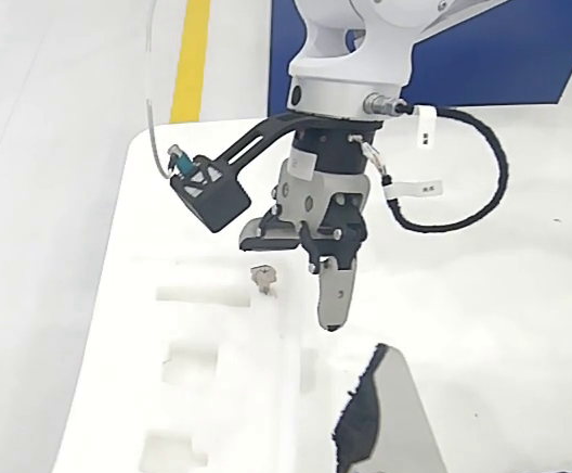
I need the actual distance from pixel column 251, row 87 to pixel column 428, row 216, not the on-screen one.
136.8 cm

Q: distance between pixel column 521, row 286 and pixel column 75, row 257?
109.9 cm

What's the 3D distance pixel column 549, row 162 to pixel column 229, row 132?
38.4 cm

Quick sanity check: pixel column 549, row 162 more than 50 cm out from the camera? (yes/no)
yes

